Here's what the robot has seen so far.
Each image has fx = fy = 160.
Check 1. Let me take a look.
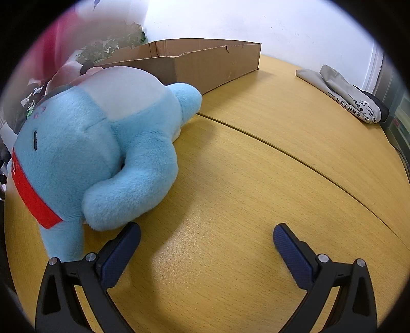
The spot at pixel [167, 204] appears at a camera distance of 126 mm.
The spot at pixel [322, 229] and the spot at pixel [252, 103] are 200 mm apart.
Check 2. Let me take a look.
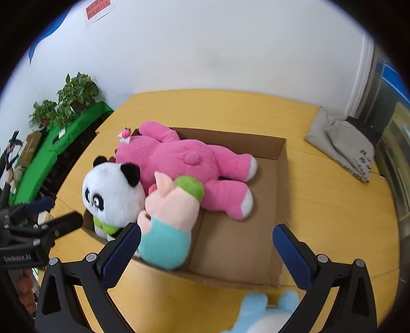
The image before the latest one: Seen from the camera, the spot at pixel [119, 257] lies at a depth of 72 mm.
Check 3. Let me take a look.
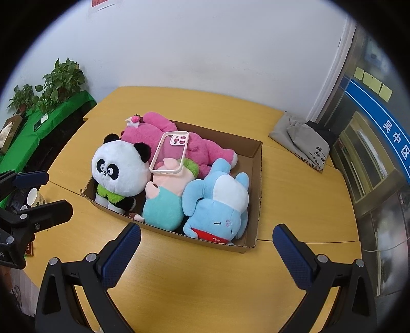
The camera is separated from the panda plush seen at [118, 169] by 304 mm.
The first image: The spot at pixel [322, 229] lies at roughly 104 mm from the camera.
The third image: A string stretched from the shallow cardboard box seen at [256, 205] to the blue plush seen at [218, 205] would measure 118 mm.
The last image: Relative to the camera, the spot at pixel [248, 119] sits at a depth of 689 mm.
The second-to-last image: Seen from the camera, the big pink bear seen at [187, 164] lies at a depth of 287 mm.
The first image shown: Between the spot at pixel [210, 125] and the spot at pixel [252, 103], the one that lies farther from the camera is the spot at pixel [252, 103].
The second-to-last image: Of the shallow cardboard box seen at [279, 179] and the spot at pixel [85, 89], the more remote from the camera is the spot at pixel [85, 89].
